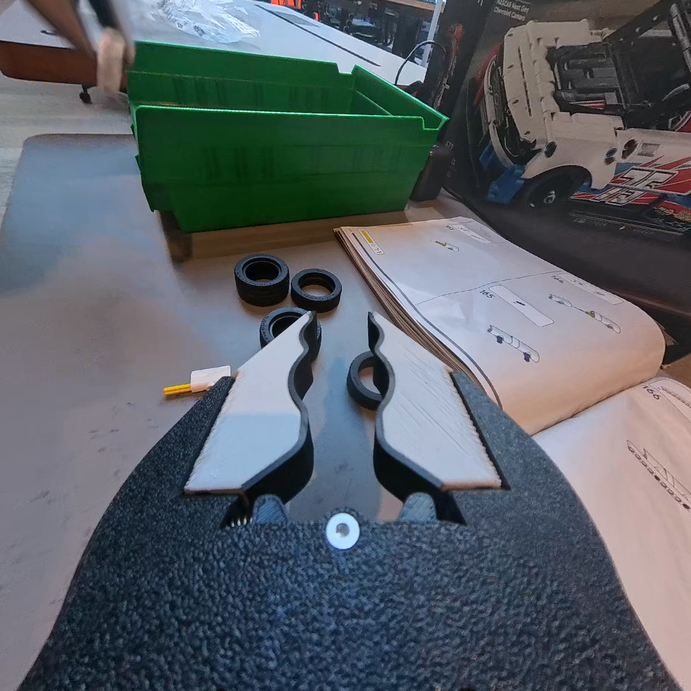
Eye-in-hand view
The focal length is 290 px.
Between point x=604, y=457 and point x=185, y=450, the more distant from the lens is point x=604, y=457.
Looking through the camera, point x=577, y=378 is about 8 inches away.
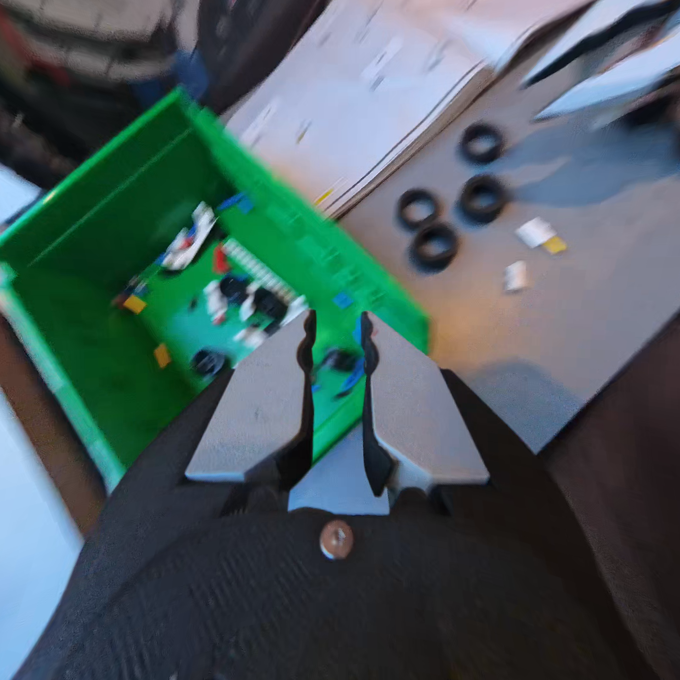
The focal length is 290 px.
Between point x=349, y=278 and point x=175, y=377, the more distant from the lens is point x=175, y=377.
Looking through the camera, point x=677, y=523 is about 8 inches away.
